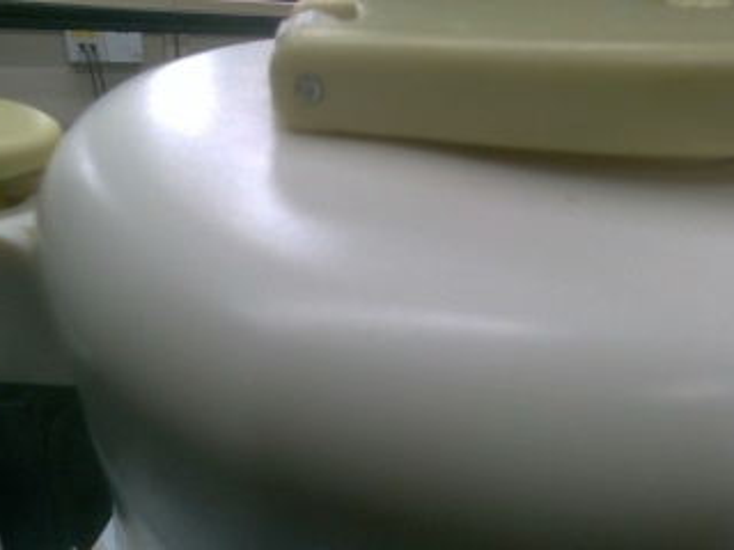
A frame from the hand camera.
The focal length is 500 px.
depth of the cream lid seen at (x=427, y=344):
4.7 cm
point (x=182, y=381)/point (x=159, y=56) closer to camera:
point (x=182, y=381)
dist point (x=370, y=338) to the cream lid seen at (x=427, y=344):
0.5 cm
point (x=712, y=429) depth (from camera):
4.4 cm
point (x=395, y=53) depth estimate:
6.1 cm
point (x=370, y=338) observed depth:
4.7 cm
